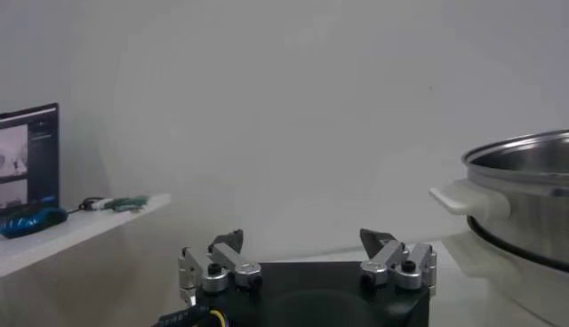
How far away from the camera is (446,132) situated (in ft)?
2.012

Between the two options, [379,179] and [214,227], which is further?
[214,227]

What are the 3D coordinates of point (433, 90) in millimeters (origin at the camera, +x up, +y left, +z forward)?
(163, -310, 607)

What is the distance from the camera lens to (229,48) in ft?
2.203

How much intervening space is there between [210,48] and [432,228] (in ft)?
2.125

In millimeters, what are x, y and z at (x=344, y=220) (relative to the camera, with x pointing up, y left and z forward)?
(-120, -137, 674)

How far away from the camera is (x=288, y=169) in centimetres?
68.0

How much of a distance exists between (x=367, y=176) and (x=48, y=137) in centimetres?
74.0

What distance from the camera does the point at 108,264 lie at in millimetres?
791

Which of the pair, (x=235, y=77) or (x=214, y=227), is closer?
(x=235, y=77)

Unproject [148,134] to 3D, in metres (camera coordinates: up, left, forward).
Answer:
(0.084, 0.339, 0.729)

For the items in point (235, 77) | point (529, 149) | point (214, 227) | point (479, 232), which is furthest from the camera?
point (214, 227)

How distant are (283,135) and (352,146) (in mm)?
157

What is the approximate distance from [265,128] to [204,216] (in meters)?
0.268

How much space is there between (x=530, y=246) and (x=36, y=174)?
886 mm

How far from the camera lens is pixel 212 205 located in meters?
0.723

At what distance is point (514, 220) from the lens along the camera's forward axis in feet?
0.815

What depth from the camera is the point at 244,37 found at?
663 millimetres

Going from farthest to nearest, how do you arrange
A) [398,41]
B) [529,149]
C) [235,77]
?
[235,77], [398,41], [529,149]

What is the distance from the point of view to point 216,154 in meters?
0.705

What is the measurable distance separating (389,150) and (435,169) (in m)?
0.103

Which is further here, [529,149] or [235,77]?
[235,77]

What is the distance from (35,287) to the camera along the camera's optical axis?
0.841 meters
